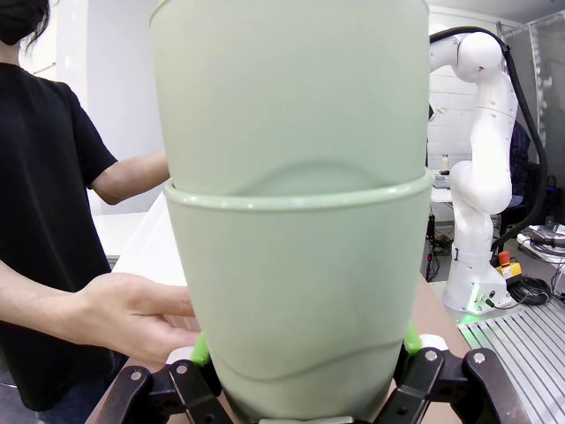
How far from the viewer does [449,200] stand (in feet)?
6.138

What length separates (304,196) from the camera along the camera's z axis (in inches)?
2.52

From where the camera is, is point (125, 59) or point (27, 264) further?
point (125, 59)

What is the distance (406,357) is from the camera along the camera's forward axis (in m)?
0.103

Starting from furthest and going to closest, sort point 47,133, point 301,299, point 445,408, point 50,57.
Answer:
point 50,57
point 47,133
point 445,408
point 301,299

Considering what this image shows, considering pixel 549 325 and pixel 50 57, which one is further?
pixel 50 57

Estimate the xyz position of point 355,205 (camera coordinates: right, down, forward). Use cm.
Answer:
(1.5, -0.3, 6.4)

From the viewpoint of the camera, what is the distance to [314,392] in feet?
0.274

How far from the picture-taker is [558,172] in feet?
8.223

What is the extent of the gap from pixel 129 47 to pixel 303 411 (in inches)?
95.52

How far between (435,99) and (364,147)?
374.7 centimetres

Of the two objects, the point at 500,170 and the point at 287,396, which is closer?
the point at 287,396

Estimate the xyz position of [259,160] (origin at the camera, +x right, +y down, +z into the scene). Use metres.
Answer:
(-0.005, -0.011, 0.063)

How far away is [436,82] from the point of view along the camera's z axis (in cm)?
311.0

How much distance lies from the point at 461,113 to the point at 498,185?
3.200 meters

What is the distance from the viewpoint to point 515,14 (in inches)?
99.95

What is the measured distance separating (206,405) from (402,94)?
9.7 centimetres

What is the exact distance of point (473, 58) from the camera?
1.911 ft

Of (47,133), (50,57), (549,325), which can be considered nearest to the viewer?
(47,133)

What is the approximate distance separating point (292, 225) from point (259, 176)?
0.47 inches

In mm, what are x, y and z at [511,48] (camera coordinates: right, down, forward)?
(2770, -2063, 2783)

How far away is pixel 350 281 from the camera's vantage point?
0.070 meters

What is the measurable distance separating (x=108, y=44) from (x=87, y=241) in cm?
174.2
